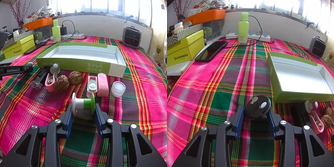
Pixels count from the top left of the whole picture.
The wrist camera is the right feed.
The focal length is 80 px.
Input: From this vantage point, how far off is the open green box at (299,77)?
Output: The camera sees the open green box at (299,77) at a depth of 19.4 centimeters.
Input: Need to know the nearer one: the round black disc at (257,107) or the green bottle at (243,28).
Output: For the round black disc at (257,107) versus the green bottle at (243,28), closer to the camera is the round black disc.
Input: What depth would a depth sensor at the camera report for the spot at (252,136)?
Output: Relative to the camera, the spot at (252,136) sits at a depth of 9.8 centimeters.
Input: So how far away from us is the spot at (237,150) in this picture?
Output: In camera coordinates, the spot at (237,150) has a depth of 8.1 centimeters.
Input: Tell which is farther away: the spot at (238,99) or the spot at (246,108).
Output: Between the spot at (246,108) and the spot at (238,99), the one that lies farther from the camera is the spot at (238,99).
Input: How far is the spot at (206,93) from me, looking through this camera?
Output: The spot at (206,93) sits 14.4 centimeters from the camera.
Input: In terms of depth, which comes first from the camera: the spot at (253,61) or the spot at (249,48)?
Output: Of the spot at (253,61) and the spot at (249,48), the lower depth value goes to the spot at (253,61).
